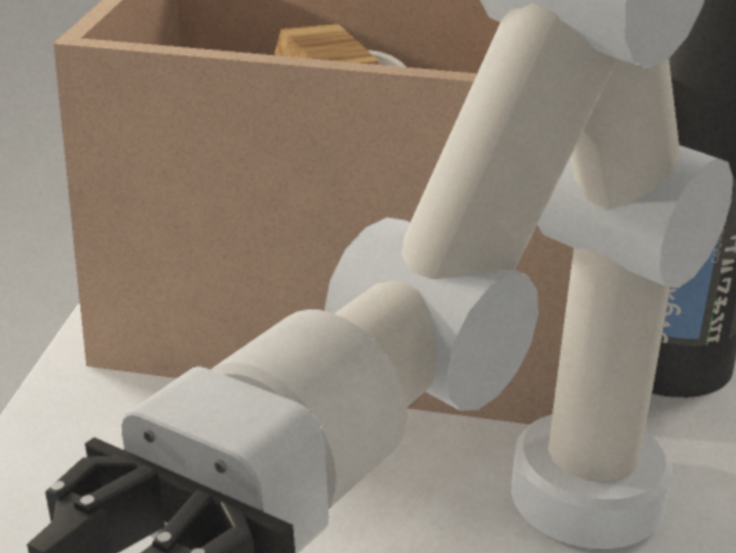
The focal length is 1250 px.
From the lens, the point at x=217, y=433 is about 44 centimeters away.
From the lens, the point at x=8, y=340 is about 240 centimeters away.
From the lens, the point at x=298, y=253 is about 74 centimeters away.
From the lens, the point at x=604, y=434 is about 66 centimeters away.
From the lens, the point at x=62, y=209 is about 286 centimeters away.
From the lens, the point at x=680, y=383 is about 80 centimeters away.
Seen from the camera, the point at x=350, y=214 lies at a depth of 72 centimeters.
